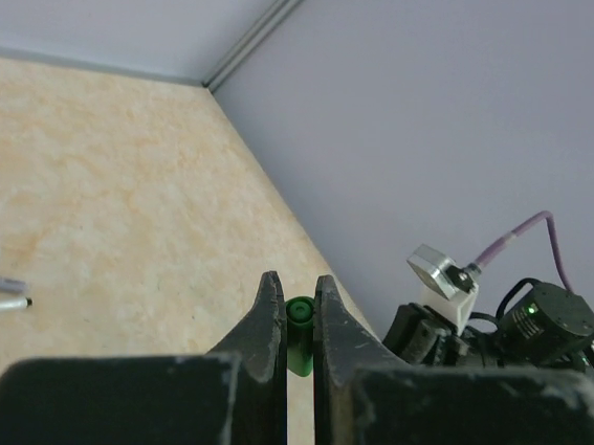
[request] Could you figure out which of the spot at pixel (271, 95) and the spot at pixel (325, 347) is farther away?
[reply] The spot at pixel (271, 95)
[request] Next: depth of the spot at pixel (532, 102) minus depth of the spot at pixel (161, 275). Use cm.
[reply] 20.7 centimeters
[request] What's the depth of the spot at pixel (442, 229) in this frame, in cm?
[reply] 81.5 centimeters
[request] Please report the distance between the lens and the spot at pixel (495, 94). Use cm.
[reply] 73.3 centimeters
[request] Tell me the distance from the viewpoint to the spot at pixel (346, 118). Use cm.
[reply] 84.4 centimeters
